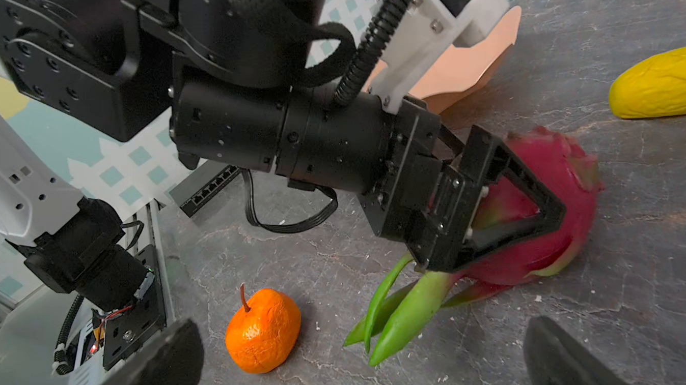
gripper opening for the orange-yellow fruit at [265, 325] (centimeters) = 5.4
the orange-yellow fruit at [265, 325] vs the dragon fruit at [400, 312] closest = dragon fruit
